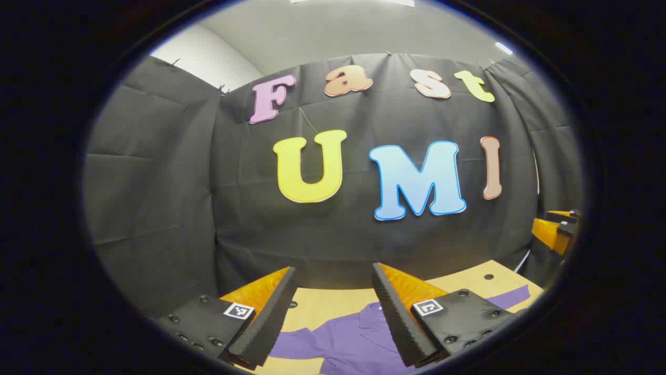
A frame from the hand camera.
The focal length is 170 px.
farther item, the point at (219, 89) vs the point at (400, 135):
The point at (219, 89).
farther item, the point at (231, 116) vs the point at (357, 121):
The point at (231, 116).
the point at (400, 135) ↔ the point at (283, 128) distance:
25.2 inches.
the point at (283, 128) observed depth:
35.3 inches.
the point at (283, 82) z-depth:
37.8 inches.
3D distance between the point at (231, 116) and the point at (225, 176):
21.4 inches.
